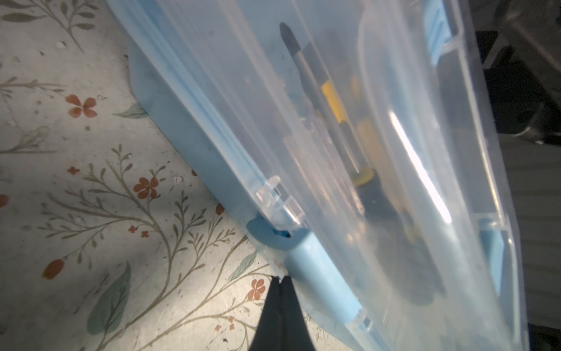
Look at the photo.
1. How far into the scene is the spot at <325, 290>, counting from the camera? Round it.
8cm
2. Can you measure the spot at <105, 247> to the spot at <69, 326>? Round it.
3cm
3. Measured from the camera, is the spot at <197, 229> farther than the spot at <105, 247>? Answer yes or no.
yes
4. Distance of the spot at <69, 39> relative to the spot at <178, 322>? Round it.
16cm
